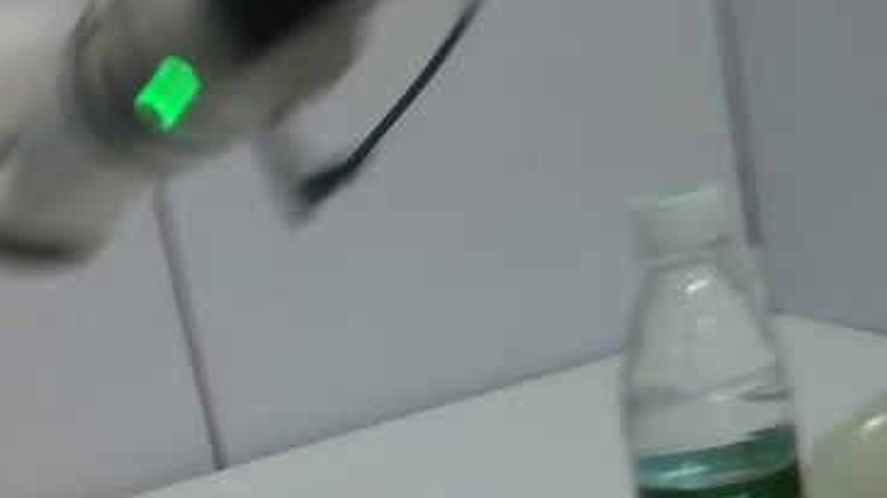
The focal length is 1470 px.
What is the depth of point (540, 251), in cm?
100.9
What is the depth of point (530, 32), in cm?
98.5
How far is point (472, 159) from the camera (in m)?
0.980
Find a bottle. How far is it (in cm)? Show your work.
Position in the image: (713, 445)
Opposite edges: (633, 460), (797, 437)
Size in the image = √((797 - 633)² + (460 - 437)²) = 166 px
Actual size ≈ 5.6 cm
Distance = focal length · actual size / size in the image = 1470 · 5.6 / 166 = 49.6 cm
